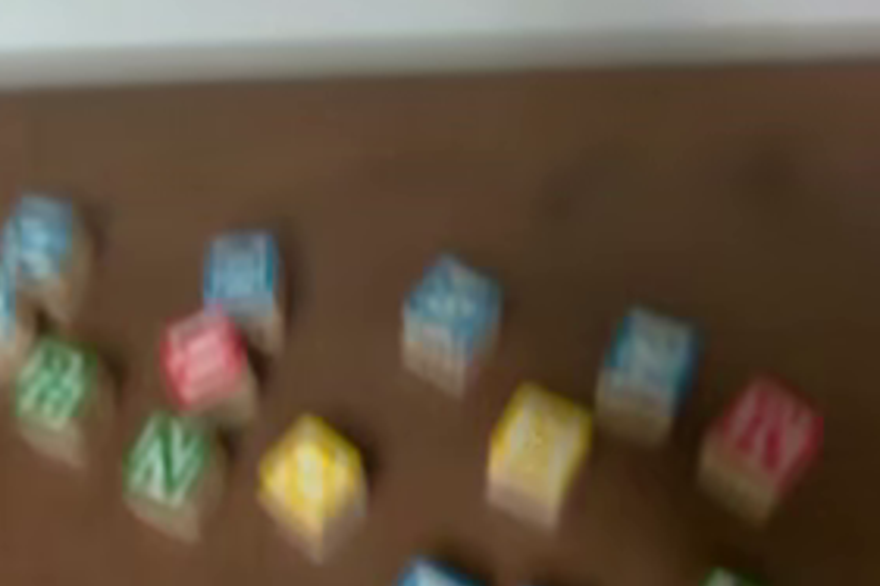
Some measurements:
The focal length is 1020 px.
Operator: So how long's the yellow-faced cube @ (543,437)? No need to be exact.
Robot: about 2 inches
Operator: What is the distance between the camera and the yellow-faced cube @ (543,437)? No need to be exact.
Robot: about 15 inches
